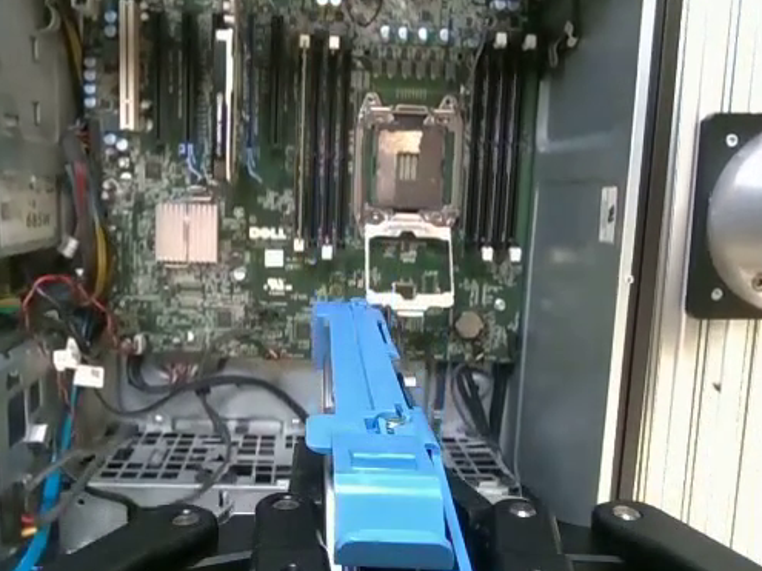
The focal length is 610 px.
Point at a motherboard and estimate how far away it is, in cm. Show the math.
Pixel: (311, 123)
Edge pixels: (93, 130), (531, 138)
Span in pixels = sqrt((531 - 93)^2 + (138 - 130)^2) = 438 px
Physical span ≈ 31.6 cm
Distance = focal length * physical span / span in pixels = 610 * 31.6 / 438 = 44.0 cm
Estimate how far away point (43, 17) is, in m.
0.38
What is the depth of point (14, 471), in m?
0.35
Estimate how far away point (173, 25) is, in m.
0.42
